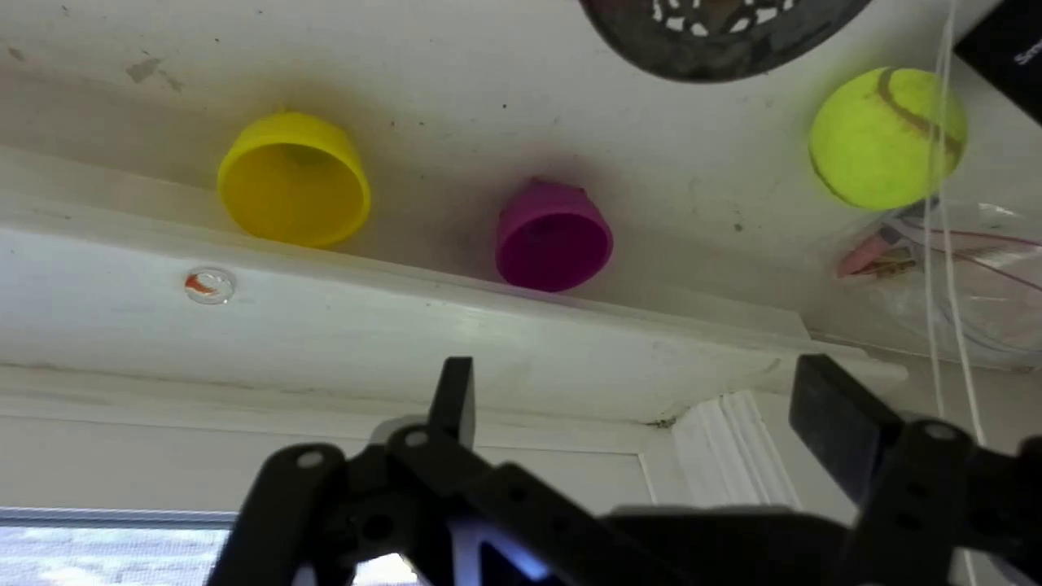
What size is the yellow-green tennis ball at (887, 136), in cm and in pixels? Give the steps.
Actual size: about 6.0 cm
Edge pixels: (838, 88), (936, 185)
Size in the image = sqrt((936 - 838)^2 + (185 - 88)^2) = 138 px
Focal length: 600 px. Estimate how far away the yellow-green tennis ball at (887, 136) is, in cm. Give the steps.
Distance = focal length * actual size / size in the image = 600 * 6.0 / 138 = 26.1 cm
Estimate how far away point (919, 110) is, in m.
0.246
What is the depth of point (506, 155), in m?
0.288
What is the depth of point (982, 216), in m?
0.325
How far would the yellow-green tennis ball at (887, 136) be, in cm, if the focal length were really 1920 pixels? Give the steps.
Distance = focal length * actual size / size in the image = 1920 * 6.0 / 138 = 83.5 cm
